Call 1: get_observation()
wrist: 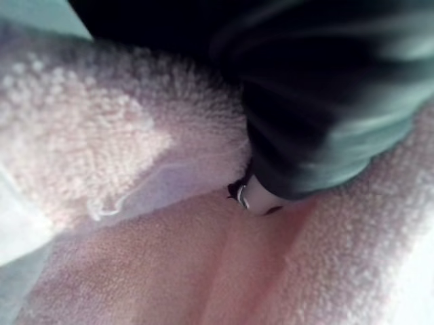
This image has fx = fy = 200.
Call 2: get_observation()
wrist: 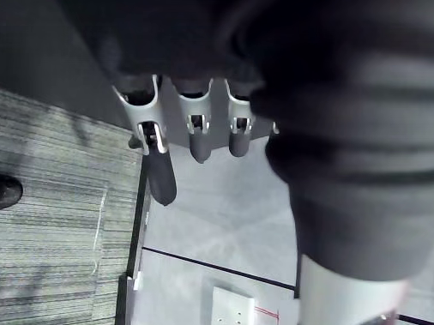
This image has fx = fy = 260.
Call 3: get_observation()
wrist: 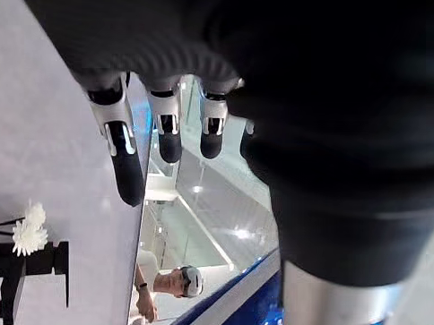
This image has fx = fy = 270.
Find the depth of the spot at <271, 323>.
118 millimetres.

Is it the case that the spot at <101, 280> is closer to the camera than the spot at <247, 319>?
No.

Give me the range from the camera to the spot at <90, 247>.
503 millimetres.

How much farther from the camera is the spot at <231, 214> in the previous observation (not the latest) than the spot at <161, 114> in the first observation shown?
350 millimetres.

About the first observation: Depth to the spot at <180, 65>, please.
86 millimetres.

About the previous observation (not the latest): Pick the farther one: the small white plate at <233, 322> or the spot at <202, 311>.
The spot at <202, 311>.

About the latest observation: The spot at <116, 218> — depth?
508 millimetres.

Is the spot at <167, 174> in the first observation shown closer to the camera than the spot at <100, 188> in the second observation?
Yes.

